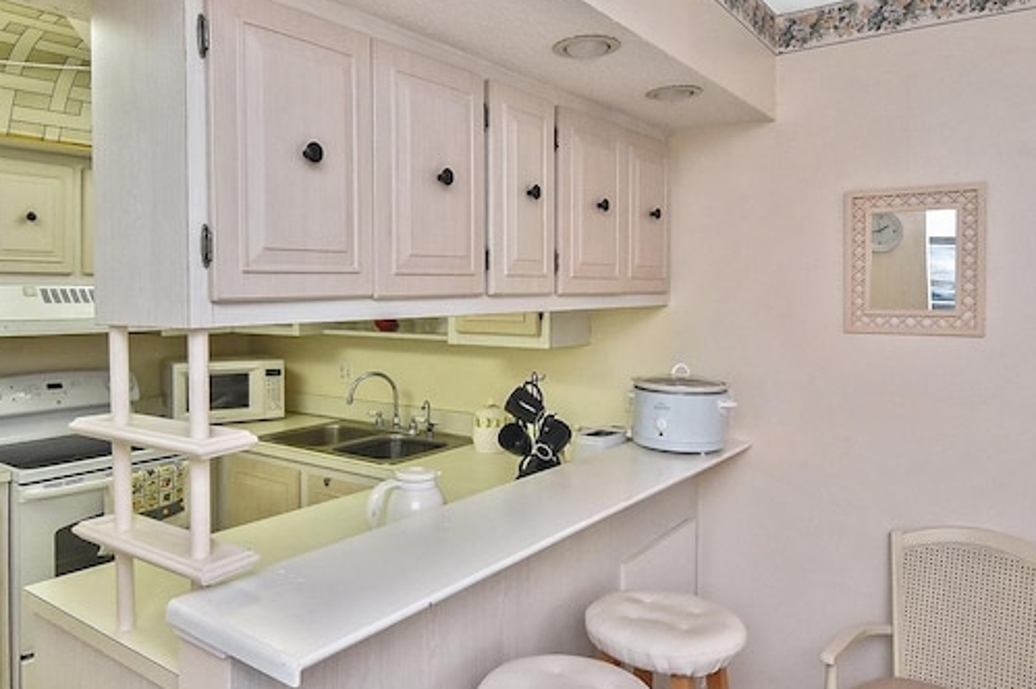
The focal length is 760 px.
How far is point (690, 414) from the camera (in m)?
2.387
